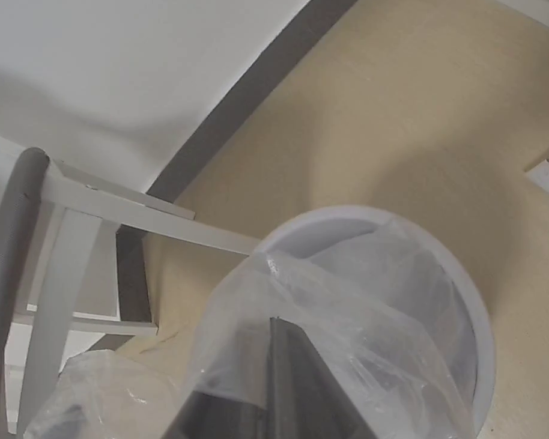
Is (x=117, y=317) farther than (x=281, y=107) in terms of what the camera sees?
Yes

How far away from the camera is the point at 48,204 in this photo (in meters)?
0.264

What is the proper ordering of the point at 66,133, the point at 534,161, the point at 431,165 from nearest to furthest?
the point at 534,161 → the point at 431,165 → the point at 66,133

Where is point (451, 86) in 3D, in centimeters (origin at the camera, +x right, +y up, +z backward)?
(28.4, 19.9, -42.3)

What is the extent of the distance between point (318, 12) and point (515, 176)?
518 millimetres

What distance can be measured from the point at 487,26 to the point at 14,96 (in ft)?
2.980

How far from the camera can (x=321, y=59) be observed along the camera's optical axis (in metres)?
0.624

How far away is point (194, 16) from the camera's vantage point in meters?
0.513

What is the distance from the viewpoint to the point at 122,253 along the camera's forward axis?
870 mm

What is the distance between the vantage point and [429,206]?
0.423 m

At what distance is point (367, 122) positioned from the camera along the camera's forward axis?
51.6cm

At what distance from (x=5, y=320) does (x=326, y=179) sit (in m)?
0.499

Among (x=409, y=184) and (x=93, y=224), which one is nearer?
(x=93, y=224)

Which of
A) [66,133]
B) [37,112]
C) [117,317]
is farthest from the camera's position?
[117,317]

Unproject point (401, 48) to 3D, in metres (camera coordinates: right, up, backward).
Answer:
(0.240, 0.307, -0.494)

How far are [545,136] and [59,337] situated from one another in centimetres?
63.0

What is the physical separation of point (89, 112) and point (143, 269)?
49.3 cm

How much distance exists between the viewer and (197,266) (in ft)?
2.418

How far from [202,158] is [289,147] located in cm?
27.9

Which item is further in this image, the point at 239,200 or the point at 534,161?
the point at 239,200

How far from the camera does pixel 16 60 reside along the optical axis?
17.11 inches

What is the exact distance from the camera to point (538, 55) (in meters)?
0.332

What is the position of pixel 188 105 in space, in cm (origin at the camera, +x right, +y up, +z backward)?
(-20.0, 26.0, -67.2)
